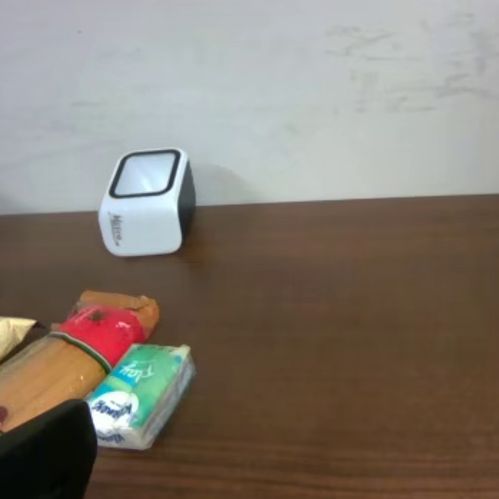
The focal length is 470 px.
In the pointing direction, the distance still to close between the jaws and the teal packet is 0.165 m.
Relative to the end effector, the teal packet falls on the left.
